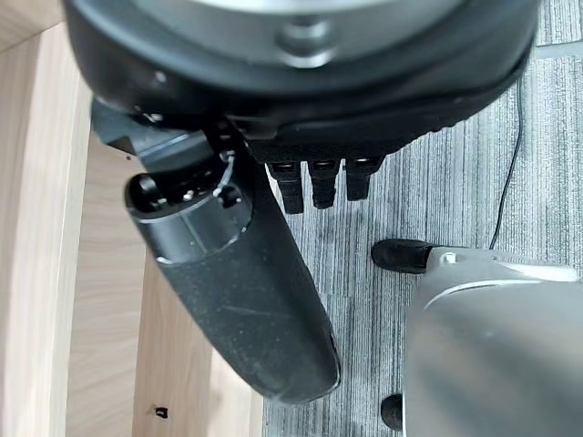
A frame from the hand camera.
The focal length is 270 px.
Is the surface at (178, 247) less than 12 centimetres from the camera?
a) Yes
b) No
a)
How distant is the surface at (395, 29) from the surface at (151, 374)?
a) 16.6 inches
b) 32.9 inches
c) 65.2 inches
b)
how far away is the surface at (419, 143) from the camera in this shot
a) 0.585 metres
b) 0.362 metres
a)
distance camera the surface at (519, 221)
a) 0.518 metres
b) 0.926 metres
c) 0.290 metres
a)
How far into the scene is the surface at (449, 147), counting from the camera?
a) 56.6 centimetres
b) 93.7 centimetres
a)
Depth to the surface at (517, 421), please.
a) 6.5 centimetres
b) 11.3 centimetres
b)
